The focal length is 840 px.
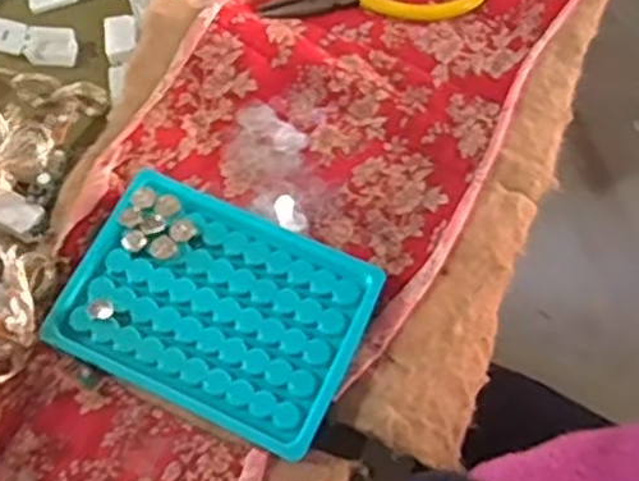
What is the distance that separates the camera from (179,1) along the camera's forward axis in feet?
1.442

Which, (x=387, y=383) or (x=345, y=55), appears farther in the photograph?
(x=345, y=55)

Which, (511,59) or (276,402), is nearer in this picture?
(276,402)

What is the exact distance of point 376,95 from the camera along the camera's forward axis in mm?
451

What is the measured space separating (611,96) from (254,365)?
104.5cm

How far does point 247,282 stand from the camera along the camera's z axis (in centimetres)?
39.7

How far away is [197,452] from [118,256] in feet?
0.323

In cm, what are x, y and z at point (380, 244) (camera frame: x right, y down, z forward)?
(3.1, 0.2, 42.3)

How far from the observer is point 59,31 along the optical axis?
1.541 ft

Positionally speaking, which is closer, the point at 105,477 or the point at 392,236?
the point at 105,477

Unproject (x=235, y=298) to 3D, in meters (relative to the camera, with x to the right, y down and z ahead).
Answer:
(-0.039, 0.027, 0.395)

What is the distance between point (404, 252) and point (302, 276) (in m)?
0.058

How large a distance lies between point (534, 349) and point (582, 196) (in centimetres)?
25.4

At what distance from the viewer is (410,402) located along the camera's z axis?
389 millimetres

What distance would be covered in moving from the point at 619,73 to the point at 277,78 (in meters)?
0.979

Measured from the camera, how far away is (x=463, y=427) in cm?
39.7

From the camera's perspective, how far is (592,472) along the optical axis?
1.116 ft

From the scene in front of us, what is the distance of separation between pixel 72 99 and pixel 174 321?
14.3 cm

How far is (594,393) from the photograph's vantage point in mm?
1068

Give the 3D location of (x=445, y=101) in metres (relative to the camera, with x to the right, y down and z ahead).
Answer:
(0.068, -0.075, 0.453)

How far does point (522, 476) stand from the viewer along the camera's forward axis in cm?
34.1
